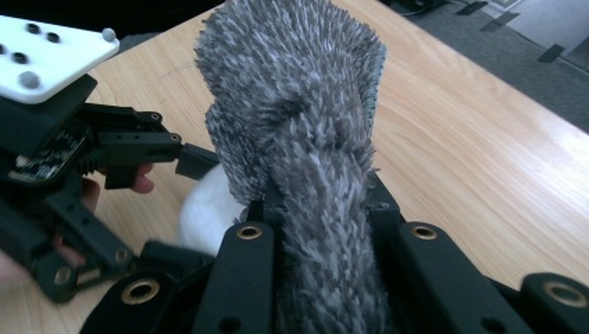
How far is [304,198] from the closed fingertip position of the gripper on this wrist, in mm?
35

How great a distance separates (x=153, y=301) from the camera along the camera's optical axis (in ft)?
0.182

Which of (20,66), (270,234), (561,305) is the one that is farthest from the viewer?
(20,66)

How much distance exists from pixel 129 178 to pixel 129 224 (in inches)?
3.20

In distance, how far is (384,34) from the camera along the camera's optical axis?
0.370 meters

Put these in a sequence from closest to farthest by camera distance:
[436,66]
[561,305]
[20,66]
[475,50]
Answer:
[561,305] < [20,66] < [436,66] < [475,50]

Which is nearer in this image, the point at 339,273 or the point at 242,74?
the point at 339,273

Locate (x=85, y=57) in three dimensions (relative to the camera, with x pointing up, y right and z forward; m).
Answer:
(0.049, -0.093, 0.134)

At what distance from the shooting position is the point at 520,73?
3.891 feet

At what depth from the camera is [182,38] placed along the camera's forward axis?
37.8 centimetres

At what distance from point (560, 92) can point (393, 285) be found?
147.9cm

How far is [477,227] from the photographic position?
25.3 cm

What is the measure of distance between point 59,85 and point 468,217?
0.291 meters

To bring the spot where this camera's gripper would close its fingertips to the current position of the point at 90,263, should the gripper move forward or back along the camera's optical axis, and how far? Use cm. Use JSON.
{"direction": "forward", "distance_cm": 2.3}

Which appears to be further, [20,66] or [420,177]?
[420,177]

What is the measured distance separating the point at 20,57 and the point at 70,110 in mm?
25

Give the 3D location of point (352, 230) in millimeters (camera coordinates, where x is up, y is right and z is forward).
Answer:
(-15, 14, 73)

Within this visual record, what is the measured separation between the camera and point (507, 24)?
1.320 metres

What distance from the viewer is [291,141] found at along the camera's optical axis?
0.288 feet

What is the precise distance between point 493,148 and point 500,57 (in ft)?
4.004

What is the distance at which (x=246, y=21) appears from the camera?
0.356ft

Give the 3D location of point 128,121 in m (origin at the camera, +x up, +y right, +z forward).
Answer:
(0.029, -0.106, 0.193)

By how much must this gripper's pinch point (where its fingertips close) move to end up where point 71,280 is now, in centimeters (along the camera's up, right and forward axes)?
(-4.2, -10.4, 1.5)

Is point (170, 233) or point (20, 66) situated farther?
point (170, 233)

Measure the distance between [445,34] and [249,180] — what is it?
1.483 m

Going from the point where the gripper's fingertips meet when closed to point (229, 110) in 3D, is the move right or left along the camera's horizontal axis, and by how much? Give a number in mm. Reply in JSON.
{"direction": "left", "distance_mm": 34}

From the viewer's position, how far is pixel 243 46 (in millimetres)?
106
